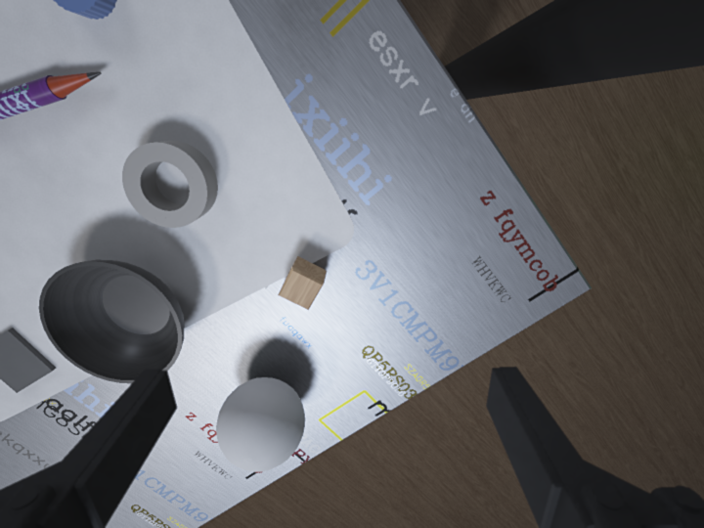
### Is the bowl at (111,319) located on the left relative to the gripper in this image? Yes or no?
Yes

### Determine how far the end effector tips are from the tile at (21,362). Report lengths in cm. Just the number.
34.3

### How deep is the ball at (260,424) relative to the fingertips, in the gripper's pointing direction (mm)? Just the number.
105

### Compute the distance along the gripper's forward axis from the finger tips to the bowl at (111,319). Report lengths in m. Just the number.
0.161

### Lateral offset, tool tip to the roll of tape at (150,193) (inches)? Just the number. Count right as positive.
-5.2

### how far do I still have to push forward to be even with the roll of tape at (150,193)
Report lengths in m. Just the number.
0.154

